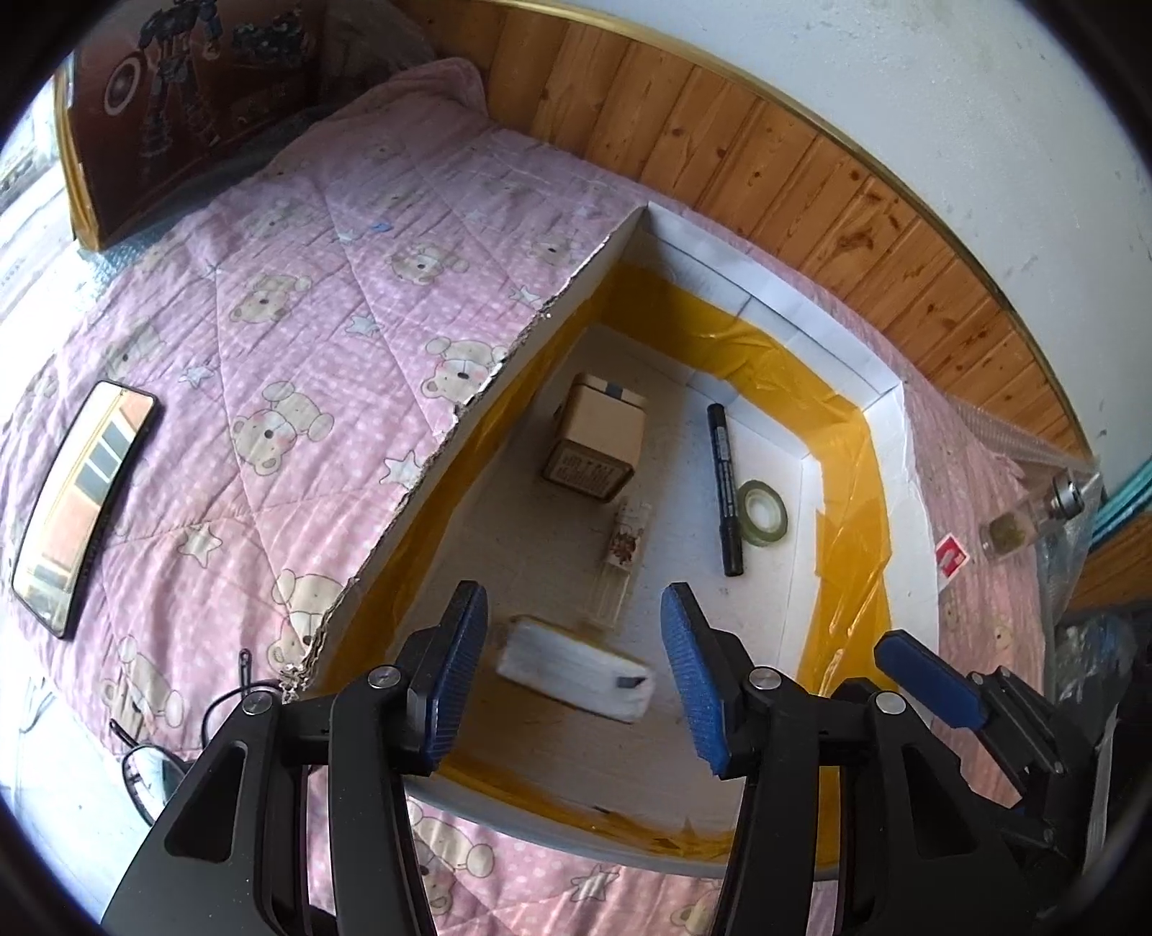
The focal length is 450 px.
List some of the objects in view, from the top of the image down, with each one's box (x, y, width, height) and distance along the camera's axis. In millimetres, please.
small cardboard box: [543, 373, 103, 129]; 226 mm
black marker pen: [707, 403, 37, 174]; 269 mm
green tape roll: [737, 480, 51, 66]; 294 mm
small glass bottle: [588, 498, 64, 133]; 240 mm
white eraser: [497, 616, 157, 108]; 209 mm

